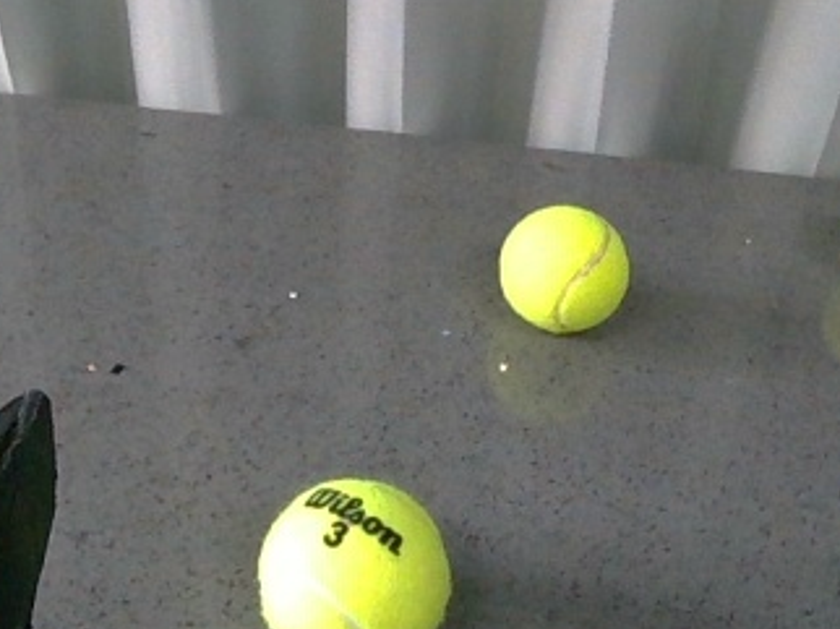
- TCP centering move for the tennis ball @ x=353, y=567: left: 1.7 cm and down: 20.4 cm
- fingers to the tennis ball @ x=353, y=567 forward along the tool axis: 16.4 cm
